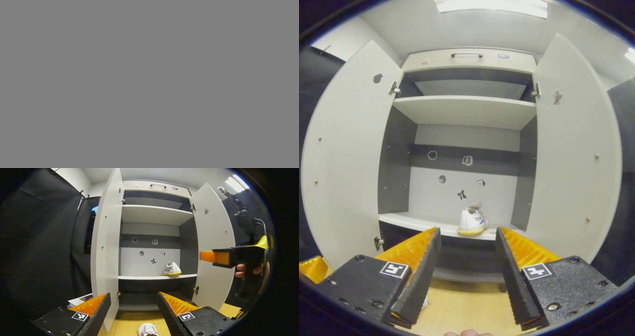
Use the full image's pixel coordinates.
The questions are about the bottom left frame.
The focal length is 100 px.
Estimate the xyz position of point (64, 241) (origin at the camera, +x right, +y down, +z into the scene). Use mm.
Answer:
(-786, -121, 602)

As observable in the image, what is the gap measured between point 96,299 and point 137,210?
55.7cm

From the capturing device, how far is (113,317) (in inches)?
10.52

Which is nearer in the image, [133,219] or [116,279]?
[116,279]

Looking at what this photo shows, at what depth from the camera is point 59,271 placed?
511 mm

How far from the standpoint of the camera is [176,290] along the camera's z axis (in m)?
0.669

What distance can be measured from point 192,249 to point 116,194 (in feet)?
1.804

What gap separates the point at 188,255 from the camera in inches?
24.04

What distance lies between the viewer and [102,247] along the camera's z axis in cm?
21.8

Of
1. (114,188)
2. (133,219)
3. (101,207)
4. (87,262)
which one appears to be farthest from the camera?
(87,262)

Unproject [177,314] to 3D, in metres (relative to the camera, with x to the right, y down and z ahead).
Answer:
(0.034, 0.078, 0.080)

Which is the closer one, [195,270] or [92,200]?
[195,270]

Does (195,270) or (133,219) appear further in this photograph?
(133,219)

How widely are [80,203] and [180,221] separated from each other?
1179mm

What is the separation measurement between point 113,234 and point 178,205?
0.622m

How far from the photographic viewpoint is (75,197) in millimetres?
634

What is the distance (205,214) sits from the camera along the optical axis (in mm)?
405

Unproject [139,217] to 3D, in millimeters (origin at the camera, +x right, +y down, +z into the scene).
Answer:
(-64, -283, 633)

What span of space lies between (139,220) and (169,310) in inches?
27.62

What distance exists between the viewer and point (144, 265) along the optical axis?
2.311 feet

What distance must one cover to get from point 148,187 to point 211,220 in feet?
1.544

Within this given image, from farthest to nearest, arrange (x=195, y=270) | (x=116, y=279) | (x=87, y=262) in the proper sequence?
(x=87, y=262) → (x=195, y=270) → (x=116, y=279)

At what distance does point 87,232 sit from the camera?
0.676 feet
